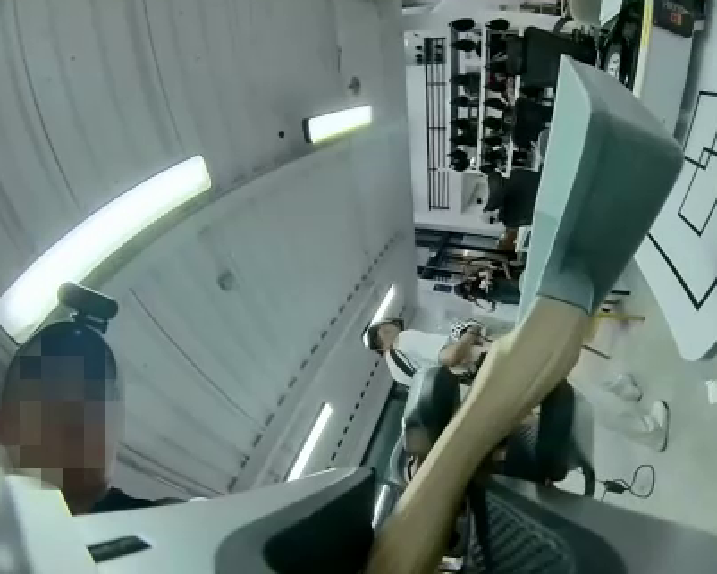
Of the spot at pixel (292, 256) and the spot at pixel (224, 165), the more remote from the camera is the spot at pixel (292, 256).
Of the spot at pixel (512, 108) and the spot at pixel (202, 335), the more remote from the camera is the spot at pixel (512, 108).
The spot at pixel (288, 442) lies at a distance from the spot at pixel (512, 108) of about 4.6 m.
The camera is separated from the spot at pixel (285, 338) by 2.8 m.
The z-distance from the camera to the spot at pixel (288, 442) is 2.8 m.
